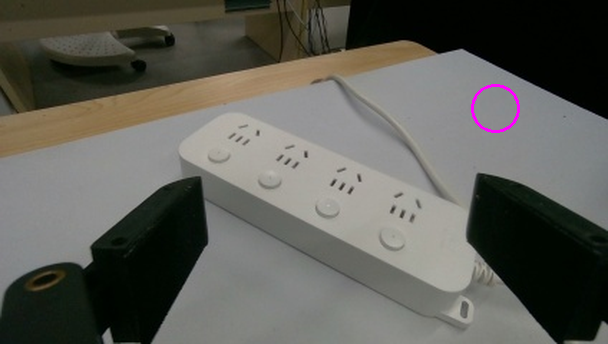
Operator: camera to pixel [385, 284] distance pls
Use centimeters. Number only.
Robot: 17.9
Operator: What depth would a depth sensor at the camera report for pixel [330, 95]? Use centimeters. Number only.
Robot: 34.7
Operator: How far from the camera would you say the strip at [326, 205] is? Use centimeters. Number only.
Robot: 19.1
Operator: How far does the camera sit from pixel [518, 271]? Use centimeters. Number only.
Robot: 8.0
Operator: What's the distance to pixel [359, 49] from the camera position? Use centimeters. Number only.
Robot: 49.4
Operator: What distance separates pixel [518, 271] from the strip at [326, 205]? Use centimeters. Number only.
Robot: 11.8
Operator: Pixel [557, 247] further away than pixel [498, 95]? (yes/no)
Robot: No
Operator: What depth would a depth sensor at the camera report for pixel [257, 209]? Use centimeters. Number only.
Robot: 19.9
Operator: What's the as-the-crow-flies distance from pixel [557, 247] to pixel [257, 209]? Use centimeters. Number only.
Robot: 15.7
